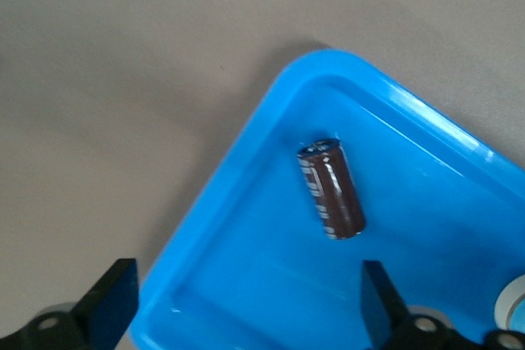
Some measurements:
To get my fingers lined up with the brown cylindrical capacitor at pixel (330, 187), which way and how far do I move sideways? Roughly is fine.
Right 2 in

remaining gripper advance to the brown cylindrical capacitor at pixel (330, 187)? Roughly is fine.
3 in

